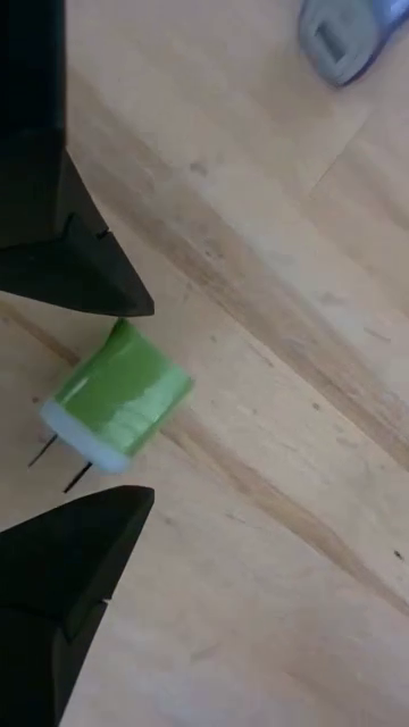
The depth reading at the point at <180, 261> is 12.0 centimetres.
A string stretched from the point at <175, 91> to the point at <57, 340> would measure 8.7 centimetres.
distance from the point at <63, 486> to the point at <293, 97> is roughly 15.0 centimetres
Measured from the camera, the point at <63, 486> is 11.9 centimetres away.
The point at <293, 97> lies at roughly 12.2 centimetres from the camera.
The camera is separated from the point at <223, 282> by 12.3 centimetres.
